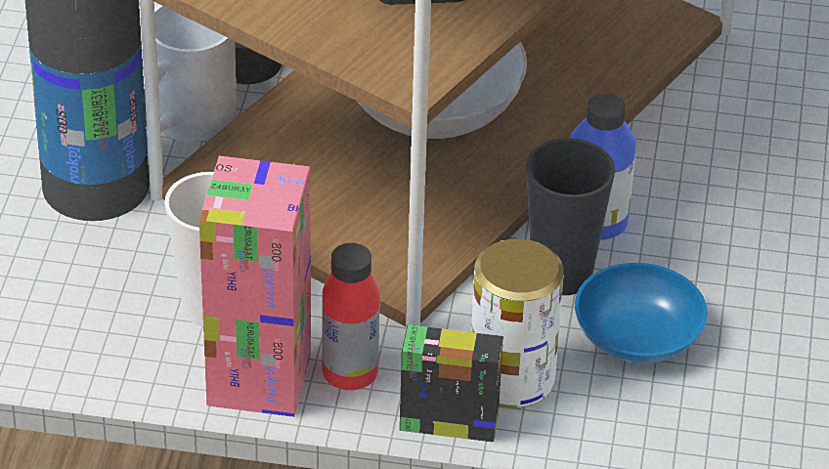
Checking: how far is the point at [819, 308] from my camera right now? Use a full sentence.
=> The distance between the lens and the point at [819, 308] is 2.21 metres.
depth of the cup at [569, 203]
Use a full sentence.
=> The cup at [569, 203] lies at roughly 2.14 metres from the camera.
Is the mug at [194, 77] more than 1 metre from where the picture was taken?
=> yep
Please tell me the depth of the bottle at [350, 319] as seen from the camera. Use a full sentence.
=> From the lens, the bottle at [350, 319] is about 2.08 metres away.
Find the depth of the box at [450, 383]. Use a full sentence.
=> In this image, the depth of the box at [450, 383] is roughly 2.06 metres.
